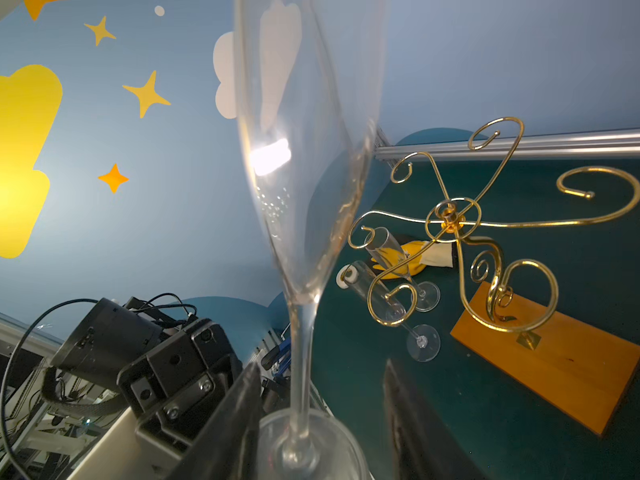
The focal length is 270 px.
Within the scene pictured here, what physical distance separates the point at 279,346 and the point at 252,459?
2.411 feet

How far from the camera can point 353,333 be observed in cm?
71.4

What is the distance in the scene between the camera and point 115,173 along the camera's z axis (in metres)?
0.65

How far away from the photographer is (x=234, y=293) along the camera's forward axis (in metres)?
0.85

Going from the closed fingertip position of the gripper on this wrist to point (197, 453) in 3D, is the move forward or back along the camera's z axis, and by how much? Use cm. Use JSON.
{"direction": "back", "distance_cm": 3.7}

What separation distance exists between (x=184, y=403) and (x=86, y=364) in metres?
0.09

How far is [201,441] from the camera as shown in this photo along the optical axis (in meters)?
0.06

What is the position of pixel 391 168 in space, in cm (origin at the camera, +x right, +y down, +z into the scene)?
(27.2, -25.9, 102.1)

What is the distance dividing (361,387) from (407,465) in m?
0.59

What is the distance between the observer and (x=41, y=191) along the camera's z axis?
59.1 centimetres

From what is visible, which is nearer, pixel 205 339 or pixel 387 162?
pixel 205 339

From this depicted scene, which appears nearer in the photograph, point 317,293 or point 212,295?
point 317,293

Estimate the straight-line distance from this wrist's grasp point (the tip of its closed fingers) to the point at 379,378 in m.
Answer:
0.56

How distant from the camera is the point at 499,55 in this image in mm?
514

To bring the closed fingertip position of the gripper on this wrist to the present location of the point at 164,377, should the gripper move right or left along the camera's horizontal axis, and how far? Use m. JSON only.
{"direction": "left", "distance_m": 0.102}

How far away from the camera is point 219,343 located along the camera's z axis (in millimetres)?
200

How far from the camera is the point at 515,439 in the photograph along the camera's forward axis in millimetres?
411

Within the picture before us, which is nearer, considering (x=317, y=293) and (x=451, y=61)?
(x=317, y=293)

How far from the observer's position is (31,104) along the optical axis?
0.55m

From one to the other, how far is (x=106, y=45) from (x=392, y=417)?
0.85 metres

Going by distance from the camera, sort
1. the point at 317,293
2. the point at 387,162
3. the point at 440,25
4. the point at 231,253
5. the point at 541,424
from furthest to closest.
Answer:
the point at 387,162
the point at 231,253
the point at 440,25
the point at 541,424
the point at 317,293

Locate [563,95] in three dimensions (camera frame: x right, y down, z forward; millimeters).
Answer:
(458, -253, 499)

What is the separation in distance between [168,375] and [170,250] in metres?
0.65

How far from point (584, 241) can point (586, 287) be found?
0.286ft

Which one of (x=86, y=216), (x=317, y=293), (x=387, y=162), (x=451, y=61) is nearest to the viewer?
(x=317, y=293)

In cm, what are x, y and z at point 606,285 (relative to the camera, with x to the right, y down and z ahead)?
(45.3, 6.7, 43.8)

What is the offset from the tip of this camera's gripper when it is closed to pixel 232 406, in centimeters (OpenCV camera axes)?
(-2.2, -0.4, -2.4)
